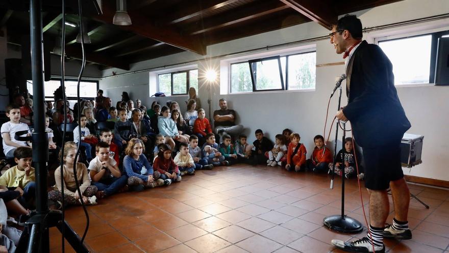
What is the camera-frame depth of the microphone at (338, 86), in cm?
229.1
